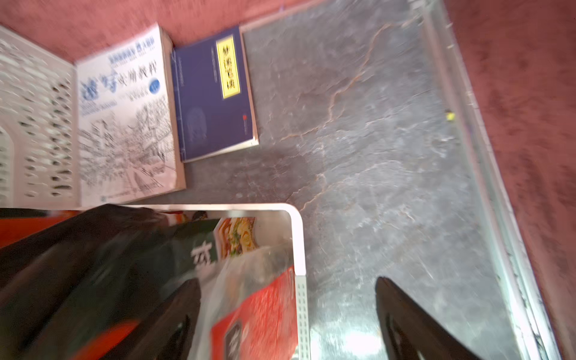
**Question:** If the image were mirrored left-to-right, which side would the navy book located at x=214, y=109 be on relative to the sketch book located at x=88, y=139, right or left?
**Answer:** left

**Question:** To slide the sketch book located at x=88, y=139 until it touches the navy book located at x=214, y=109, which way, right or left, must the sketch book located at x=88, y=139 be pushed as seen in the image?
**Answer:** right

